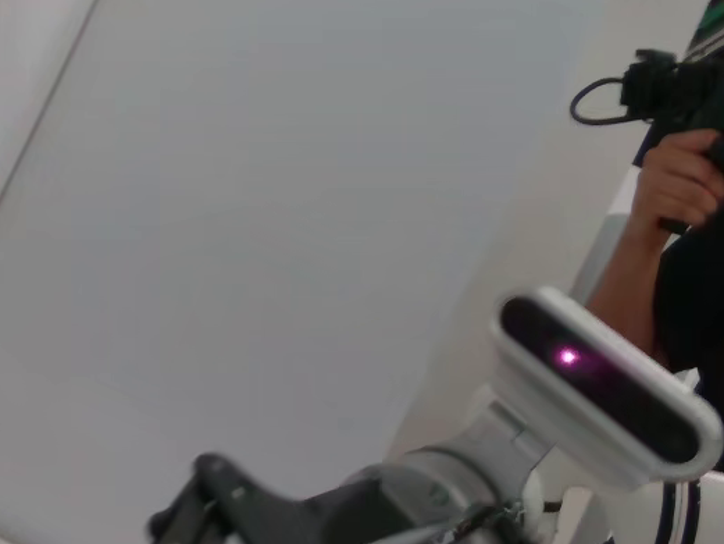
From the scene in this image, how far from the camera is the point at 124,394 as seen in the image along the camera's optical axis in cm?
68.1

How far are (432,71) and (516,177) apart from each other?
11.0 cm

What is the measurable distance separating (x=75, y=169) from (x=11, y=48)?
0.108 metres

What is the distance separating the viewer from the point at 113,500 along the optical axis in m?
0.679

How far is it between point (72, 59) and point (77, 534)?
15.18 inches

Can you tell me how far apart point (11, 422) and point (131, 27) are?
33.6 centimetres

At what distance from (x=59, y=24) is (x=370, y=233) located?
0.989 feet

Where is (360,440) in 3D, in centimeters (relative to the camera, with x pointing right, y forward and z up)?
(-0.1, 68.7, -13.6)

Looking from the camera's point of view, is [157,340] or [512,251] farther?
[512,251]

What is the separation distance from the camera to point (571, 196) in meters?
1.456

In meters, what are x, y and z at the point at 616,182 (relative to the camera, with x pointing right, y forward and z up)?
(0.431, 1.463, 0.152)

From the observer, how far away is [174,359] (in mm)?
684

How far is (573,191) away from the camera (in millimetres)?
1456

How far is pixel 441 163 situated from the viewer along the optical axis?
692 millimetres

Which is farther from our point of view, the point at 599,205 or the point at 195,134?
the point at 599,205

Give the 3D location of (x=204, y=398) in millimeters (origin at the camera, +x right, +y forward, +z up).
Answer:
(-127, 683, -103)

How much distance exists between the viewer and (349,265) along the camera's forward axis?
2.260 ft

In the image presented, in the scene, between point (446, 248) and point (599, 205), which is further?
point (599, 205)

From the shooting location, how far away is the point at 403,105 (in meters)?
0.694

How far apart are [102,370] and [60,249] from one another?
0.104 metres

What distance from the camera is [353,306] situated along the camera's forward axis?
688 mm
